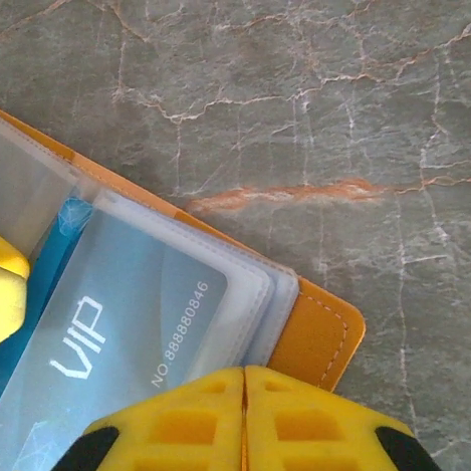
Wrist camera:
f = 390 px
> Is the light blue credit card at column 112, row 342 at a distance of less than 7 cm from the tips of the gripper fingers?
Yes
